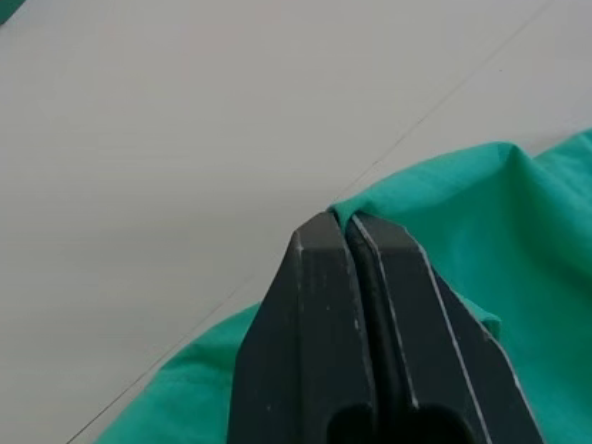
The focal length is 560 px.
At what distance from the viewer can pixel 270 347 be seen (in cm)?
6.5

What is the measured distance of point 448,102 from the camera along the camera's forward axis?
0.893 feet

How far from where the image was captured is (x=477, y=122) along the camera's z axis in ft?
0.865

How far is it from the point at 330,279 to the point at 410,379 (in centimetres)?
1.7

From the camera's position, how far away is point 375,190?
0.106 m

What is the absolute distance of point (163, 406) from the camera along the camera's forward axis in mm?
168

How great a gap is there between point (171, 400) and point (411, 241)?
0.116 metres

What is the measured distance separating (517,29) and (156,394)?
26.3 cm

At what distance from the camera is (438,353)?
0.062 meters

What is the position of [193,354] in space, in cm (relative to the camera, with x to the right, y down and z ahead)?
(-3.1, 4.0, 17.2)

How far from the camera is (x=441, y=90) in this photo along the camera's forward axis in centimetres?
27.7

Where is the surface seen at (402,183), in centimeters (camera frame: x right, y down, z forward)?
(2.1, -0.8, 11.0)

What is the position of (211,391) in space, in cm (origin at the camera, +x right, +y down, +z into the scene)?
(-2.5, 5.0, 16.9)

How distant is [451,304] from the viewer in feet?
0.229

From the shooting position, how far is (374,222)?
0.087m
